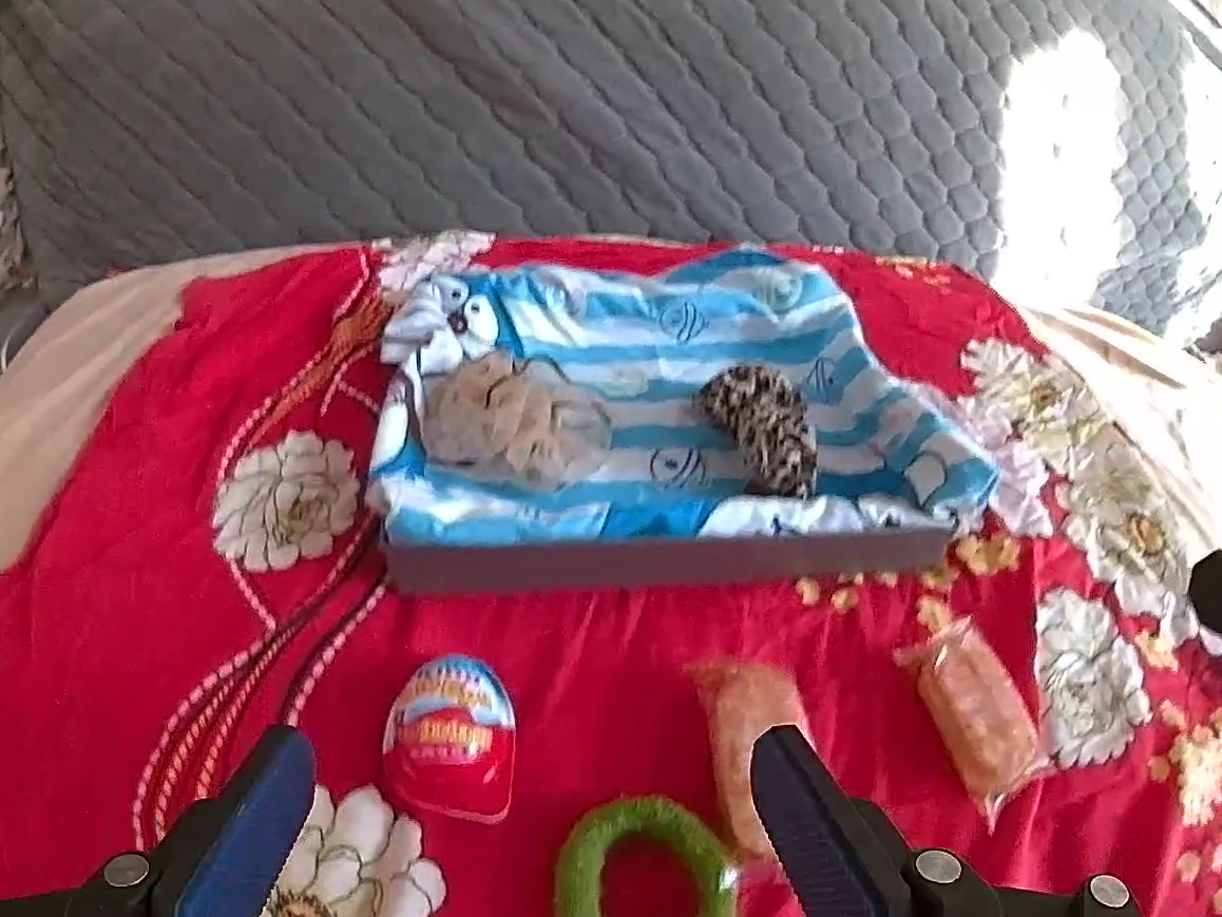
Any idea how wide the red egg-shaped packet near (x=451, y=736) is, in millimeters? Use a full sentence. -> The span of the red egg-shaped packet near (x=451, y=736) from edge to edge is 51 mm.
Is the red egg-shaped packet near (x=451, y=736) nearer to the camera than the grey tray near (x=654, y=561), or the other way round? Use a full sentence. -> Between the red egg-shaped packet near (x=451, y=736) and the grey tray near (x=654, y=561), the nearer to the camera turns out to be the red egg-shaped packet.
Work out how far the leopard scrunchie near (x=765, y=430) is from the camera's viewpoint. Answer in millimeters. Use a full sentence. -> Relative to the camera, the leopard scrunchie near (x=765, y=430) sits at a depth of 331 mm.
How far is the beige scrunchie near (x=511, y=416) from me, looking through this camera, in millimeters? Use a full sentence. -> Measured from the camera, the beige scrunchie near (x=511, y=416) is 333 mm away.
